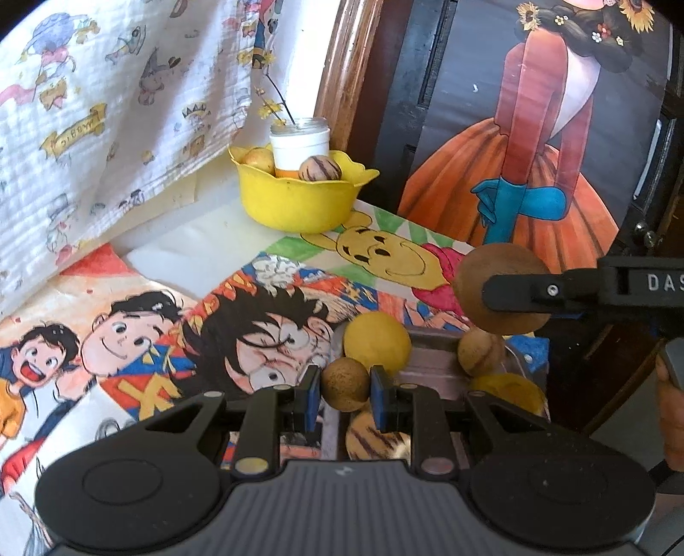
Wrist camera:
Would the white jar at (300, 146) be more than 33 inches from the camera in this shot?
no
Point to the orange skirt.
(535, 171)
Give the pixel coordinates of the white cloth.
(107, 107)
